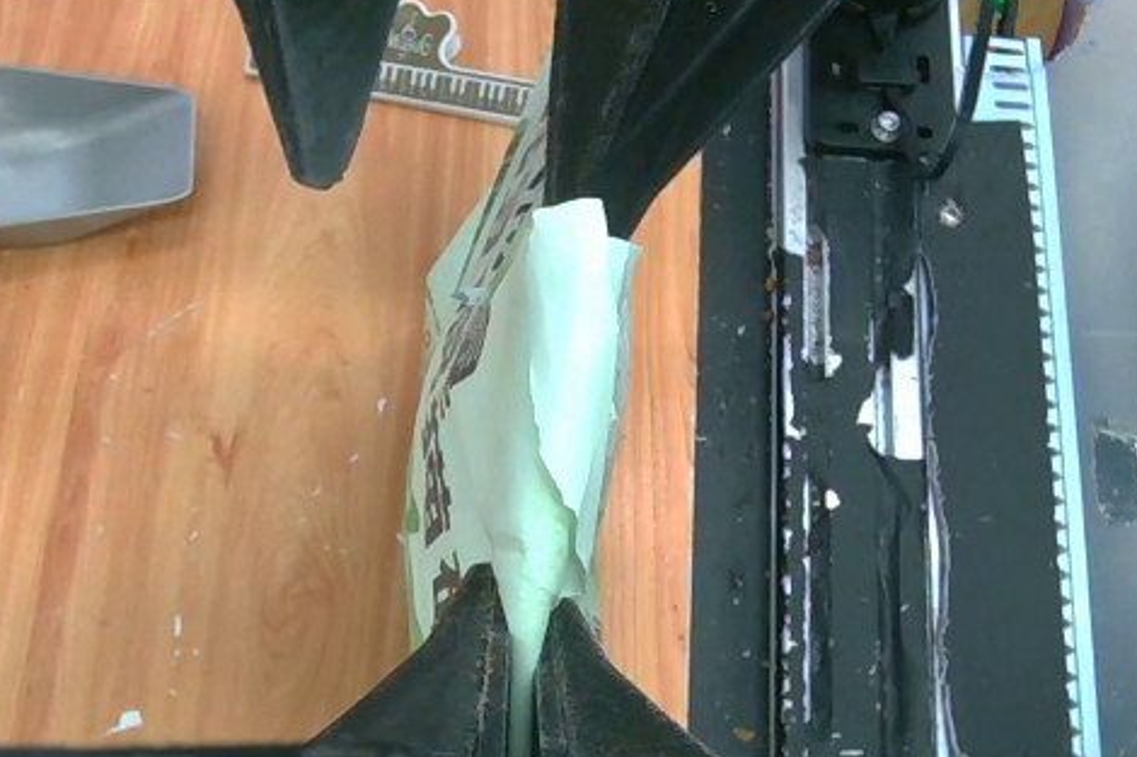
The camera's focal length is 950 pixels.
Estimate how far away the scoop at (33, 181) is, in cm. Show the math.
True span: about 8.0 cm
Opposite edges: (33, 68), (33, 243)
Span in the image = 243 - 68 = 175 px
Distance = focal length * true span / span in the image = 950 * 8.0 / 175 = 43.4 cm
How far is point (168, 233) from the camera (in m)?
0.43
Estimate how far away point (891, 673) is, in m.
0.39
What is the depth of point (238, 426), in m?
0.41
